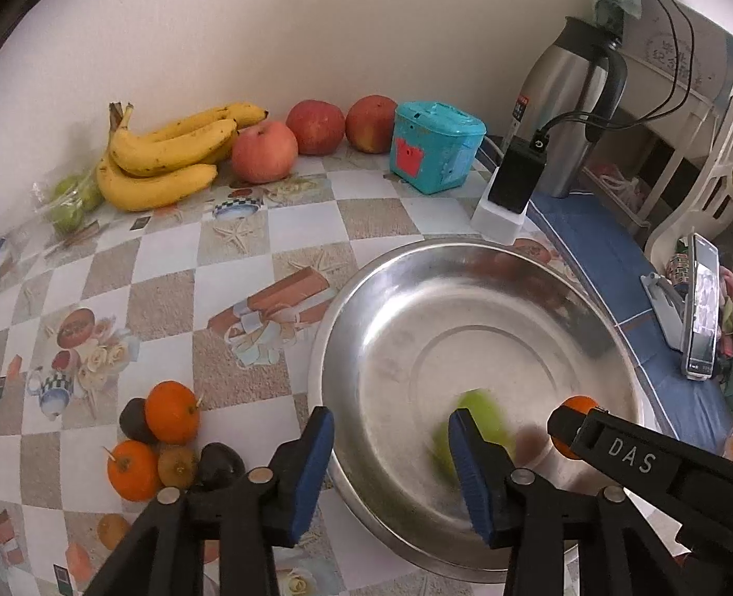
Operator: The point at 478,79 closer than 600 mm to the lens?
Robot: yes
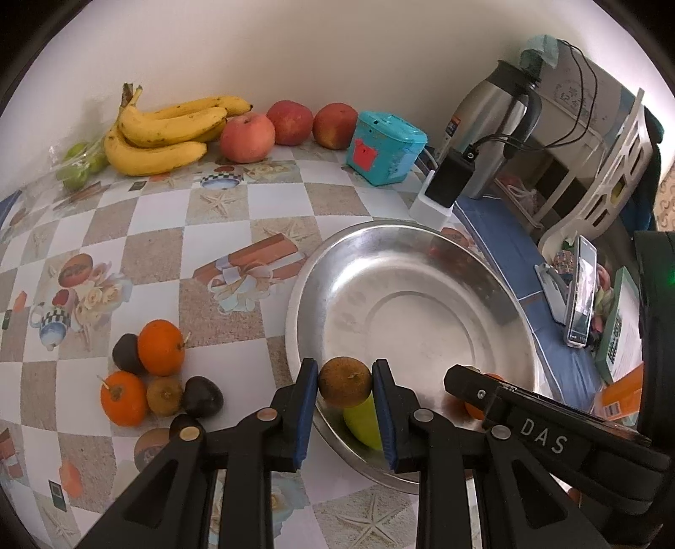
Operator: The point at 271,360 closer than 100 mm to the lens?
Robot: no
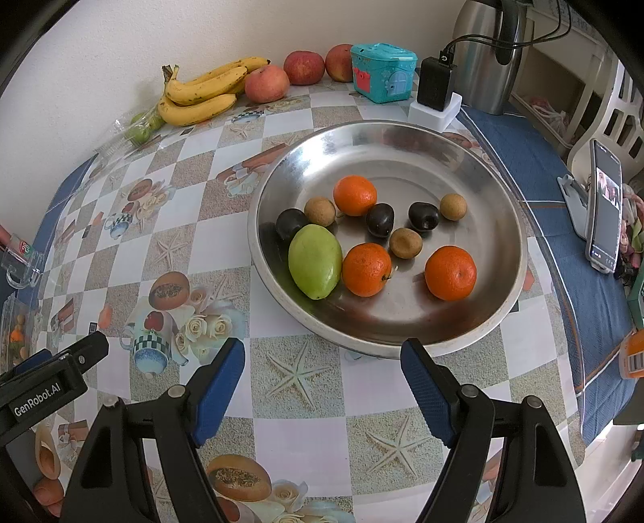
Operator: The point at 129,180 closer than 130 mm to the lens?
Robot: no
